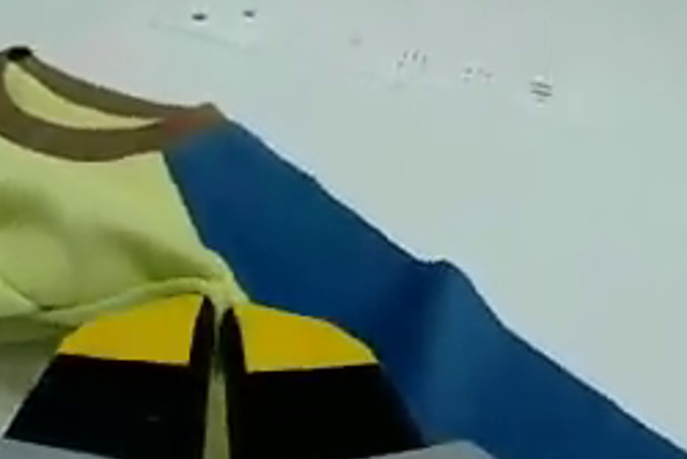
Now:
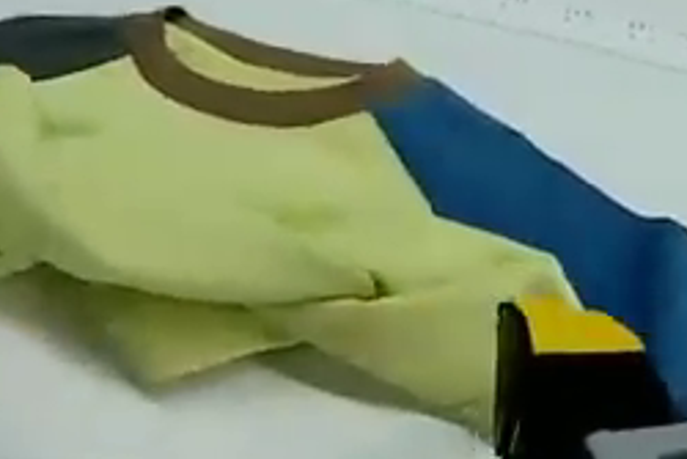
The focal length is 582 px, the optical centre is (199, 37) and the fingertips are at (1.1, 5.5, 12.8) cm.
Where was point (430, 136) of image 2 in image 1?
[213, 174]
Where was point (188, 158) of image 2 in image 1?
out of view
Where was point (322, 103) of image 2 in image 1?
[124, 141]
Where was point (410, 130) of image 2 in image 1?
[195, 168]
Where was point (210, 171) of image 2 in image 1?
[11, 195]
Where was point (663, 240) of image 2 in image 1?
[436, 283]
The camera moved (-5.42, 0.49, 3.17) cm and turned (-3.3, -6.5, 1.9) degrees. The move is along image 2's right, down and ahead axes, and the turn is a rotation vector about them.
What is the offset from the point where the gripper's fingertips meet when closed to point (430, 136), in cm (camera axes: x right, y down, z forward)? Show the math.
Same point in image 1: (213, 174)
Lens distortion: too large to triangulate
Depth ≈ 21.4 cm
Right of the camera ≈ 9.1 cm
Down from the camera ≈ 3.9 cm
From the fingertips = (right, down, depth) - fingertips = (9.1, 3.9, 21.4) - (1.1, 5.5, 12.8) = (8.0, -1.6, 8.6) cm
Is that point where the fingertips would close? no
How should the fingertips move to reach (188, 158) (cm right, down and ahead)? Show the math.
Same point in image 1: out of view, so can't triangulate
Depth ≈ 21.7 cm
Right of the camera = (x - centre x) × depth / focal length = (188 - 199) × 21.7 / 582 = -0.4 cm
Down from the camera = (y - centre y) × depth / focal length = (158 - 37) × 21.7 / 582 = 4.5 cm
From the fingertips = (right, down, depth) - fingertips = (-0.4, 4.5, 21.7) - (1.1, 5.5, 12.8) = (-1.5, -1.0, 8.9) cm
Is that point where the fingertips would close? no
